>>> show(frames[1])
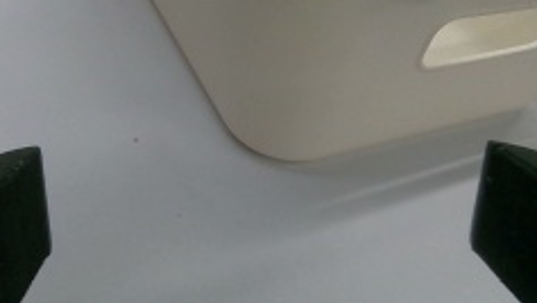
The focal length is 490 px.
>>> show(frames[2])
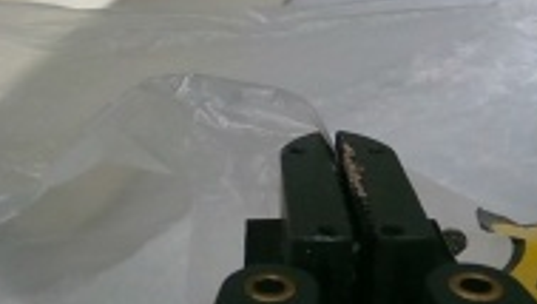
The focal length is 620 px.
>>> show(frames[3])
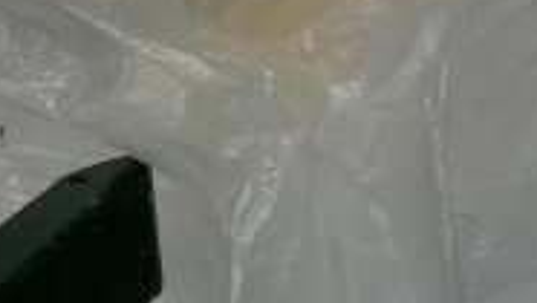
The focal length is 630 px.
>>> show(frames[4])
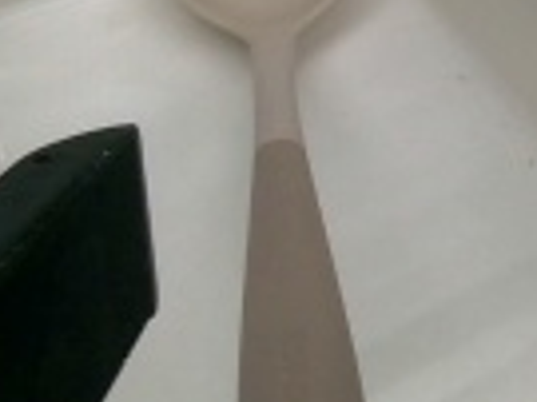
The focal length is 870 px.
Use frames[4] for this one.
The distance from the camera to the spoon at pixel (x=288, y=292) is 181mm.
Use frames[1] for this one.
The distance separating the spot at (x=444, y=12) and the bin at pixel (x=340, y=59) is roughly 38mm.
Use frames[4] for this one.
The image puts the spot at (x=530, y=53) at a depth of 297mm.
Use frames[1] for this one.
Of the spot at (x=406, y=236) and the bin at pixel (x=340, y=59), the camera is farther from the spot at (x=406, y=236).
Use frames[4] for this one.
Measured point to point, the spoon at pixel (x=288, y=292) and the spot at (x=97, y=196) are 95mm apart.
